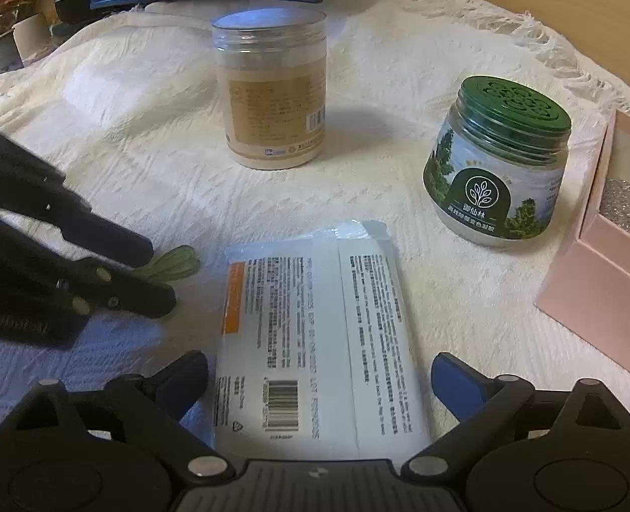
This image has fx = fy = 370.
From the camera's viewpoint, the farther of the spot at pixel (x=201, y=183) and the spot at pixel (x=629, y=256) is the spot at pixel (x=201, y=183).
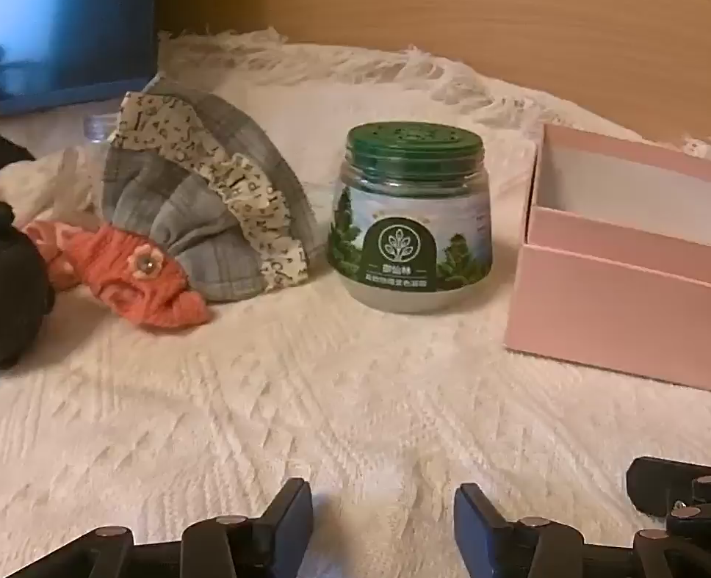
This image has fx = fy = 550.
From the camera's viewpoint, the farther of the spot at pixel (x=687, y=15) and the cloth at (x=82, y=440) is the spot at pixel (x=687, y=15).
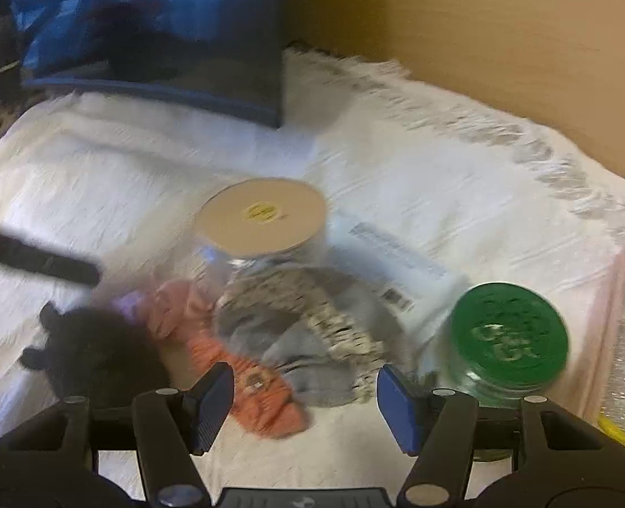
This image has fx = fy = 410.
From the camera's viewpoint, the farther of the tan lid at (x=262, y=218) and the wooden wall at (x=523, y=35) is the wooden wall.
